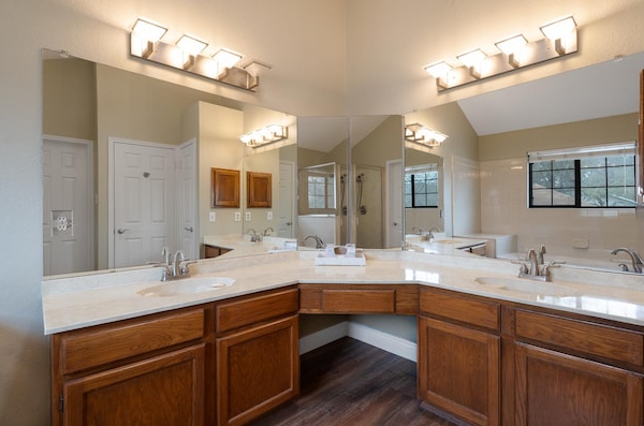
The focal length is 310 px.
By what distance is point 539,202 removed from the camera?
1.94 meters

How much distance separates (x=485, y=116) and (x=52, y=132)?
2.57 m

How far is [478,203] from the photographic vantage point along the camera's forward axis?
86.6 inches

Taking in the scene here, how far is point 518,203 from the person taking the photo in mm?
2024

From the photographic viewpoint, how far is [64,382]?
121cm

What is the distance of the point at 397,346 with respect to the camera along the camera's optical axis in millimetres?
2679

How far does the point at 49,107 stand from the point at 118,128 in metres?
0.30

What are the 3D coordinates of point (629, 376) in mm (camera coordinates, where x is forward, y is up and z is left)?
(1253, -653, -1232)

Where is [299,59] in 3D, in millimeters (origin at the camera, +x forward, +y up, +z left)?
(2795, 1367, 194)

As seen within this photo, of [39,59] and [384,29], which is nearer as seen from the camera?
[39,59]

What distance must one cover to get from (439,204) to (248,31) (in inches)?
78.4

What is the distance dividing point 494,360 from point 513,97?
63.4 inches

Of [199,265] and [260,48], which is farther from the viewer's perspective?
[260,48]

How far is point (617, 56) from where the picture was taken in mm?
1655

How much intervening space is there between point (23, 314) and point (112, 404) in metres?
0.69

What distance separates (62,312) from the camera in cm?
133

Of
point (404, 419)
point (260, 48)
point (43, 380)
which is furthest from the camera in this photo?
point (260, 48)

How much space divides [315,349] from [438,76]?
8.16 feet

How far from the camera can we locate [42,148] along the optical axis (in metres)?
1.59

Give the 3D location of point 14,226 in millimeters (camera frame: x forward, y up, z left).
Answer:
(1524, -67, 1485)

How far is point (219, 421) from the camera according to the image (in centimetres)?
161

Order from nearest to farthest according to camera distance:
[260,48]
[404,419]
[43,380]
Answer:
[43,380] → [404,419] → [260,48]

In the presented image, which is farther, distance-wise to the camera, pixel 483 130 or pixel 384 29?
pixel 384 29
